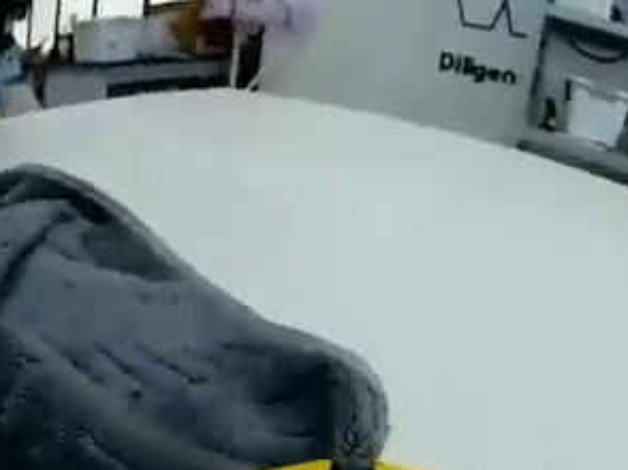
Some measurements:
<question>Tell me how much more distant point (x=265, y=122) is than point (x=396, y=396). [cm] Roughly is fine. Answer in JSON.</question>
<answer>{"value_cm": 55}</answer>
<question>Check which of point (x=616, y=255) and point (x=327, y=1) is farther from the camera. Answer in JSON.</question>
<answer>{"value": "point (x=327, y=1)"}</answer>
<question>Estimate how far point (x=265, y=122) lies from point (x=402, y=11) in the physical scene. [cm] Roughly is fine. Answer in JSON.</question>
<answer>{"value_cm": 212}</answer>
<question>From this vantage point, how far off is point (x=402, y=11)? [cm] Roughly is fine. Answer in JSON.</question>
<answer>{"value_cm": 242}</answer>
<question>Point (x=560, y=238) or point (x=466, y=268), which one's closer? Answer in JSON.</question>
<answer>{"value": "point (x=466, y=268)"}</answer>
<question>what is distance between point (x=327, y=1) and point (x=466, y=268)
[cm] Roughly is fine. Answer in JSON.</question>
<answer>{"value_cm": 269}</answer>
